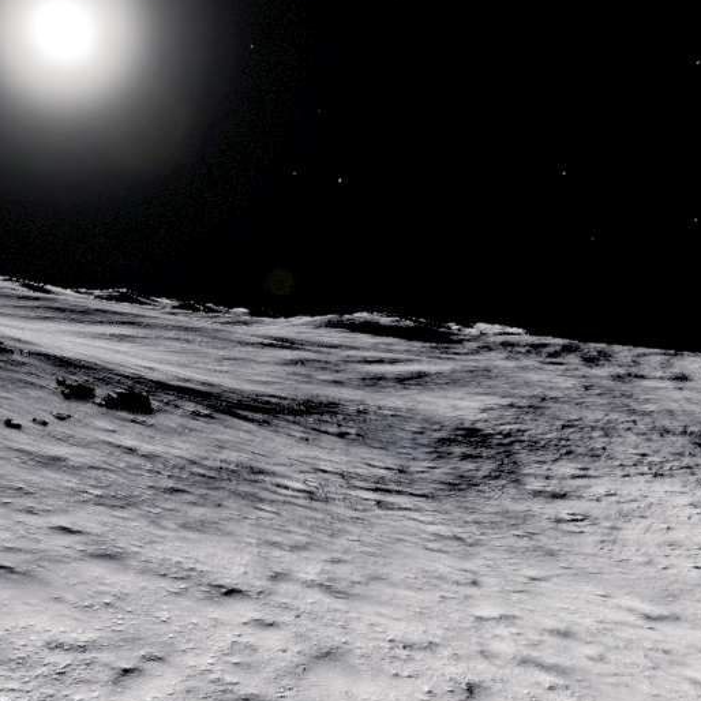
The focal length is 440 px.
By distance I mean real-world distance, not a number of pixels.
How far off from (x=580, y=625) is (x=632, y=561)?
9.02m

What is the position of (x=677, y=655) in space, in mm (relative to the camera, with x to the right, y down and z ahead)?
(6924, 6534, 9479)

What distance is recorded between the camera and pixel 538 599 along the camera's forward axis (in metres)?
11.4

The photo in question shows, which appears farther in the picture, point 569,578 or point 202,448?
point 202,448

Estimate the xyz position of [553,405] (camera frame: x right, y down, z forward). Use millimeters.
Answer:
(26379, 7547, 57930)

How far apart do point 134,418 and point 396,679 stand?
57.8ft

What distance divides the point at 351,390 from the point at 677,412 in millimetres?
43419

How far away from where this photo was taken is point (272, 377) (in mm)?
50051

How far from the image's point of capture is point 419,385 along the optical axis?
6457 cm

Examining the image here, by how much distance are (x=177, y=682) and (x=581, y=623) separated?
368 inches

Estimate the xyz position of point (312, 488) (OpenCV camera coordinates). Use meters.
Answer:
(-1.59, 5.83, 18.02)

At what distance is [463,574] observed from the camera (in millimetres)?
12264

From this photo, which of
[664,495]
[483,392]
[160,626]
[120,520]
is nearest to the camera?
[160,626]

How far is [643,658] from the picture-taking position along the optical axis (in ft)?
29.5

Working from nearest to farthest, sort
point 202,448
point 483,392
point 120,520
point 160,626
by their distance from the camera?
point 160,626 < point 120,520 < point 202,448 < point 483,392

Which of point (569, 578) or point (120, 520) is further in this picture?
point (569, 578)

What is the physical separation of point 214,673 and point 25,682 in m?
2.01

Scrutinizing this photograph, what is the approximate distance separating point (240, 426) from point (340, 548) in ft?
50.4

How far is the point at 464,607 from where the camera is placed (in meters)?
9.83

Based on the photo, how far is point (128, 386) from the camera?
26.0m

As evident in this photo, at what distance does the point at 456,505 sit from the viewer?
68.9 feet

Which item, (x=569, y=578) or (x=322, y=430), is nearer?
(x=569, y=578)

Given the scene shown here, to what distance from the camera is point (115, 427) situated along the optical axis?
58.0ft
